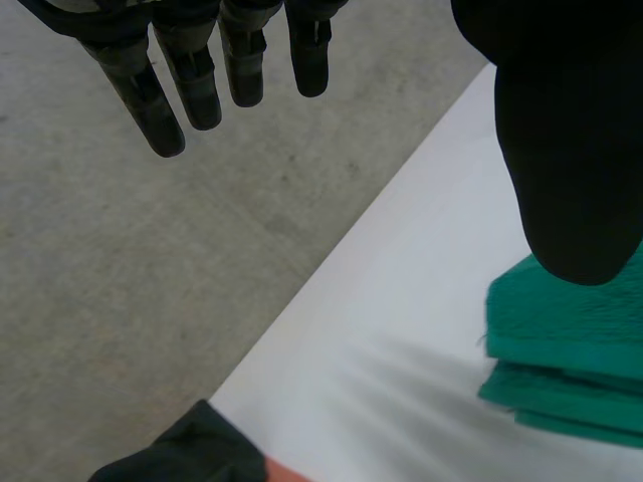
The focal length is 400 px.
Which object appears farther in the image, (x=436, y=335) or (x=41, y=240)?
(x=41, y=240)

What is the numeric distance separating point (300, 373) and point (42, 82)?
0.542 m

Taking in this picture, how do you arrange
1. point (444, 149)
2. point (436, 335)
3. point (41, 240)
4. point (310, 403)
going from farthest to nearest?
point (444, 149), point (41, 240), point (310, 403), point (436, 335)

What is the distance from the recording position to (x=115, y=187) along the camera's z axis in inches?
23.21

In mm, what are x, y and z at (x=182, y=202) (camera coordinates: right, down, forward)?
(-223, -67, 627)

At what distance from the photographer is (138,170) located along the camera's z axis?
0.602 metres

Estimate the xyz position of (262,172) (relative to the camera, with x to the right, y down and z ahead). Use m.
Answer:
(-0.103, -0.124, 0.679)

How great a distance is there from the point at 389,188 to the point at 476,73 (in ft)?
1.224

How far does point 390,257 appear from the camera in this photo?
51.1 centimetres

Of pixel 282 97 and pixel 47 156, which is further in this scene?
pixel 282 97

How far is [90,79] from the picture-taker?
1.902ft

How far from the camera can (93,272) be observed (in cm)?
57.6

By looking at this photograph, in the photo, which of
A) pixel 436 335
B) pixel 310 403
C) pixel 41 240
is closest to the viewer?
pixel 436 335

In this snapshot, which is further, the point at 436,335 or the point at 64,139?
the point at 64,139

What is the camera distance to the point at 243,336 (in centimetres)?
66.0

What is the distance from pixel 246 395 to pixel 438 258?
1.045 ft

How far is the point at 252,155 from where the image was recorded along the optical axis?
0.672 m

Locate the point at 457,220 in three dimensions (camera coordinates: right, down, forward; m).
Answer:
(0.154, -0.027, 0.450)

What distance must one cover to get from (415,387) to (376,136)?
1.849 feet

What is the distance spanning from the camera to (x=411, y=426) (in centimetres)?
28.4

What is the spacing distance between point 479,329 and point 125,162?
54.7cm

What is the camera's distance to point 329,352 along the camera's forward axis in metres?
0.449

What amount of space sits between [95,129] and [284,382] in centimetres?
45.8
